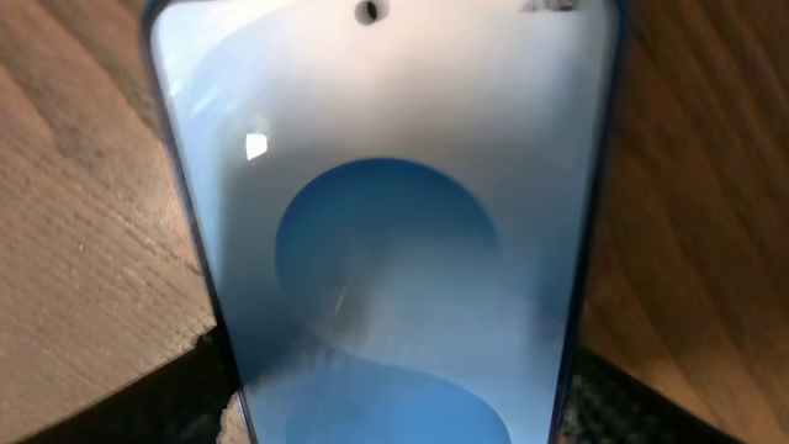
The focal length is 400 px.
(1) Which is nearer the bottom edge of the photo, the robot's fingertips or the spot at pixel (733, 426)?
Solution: the spot at pixel (733, 426)
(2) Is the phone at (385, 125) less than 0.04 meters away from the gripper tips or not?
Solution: no
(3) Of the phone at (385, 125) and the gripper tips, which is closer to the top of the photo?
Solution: the phone at (385, 125)
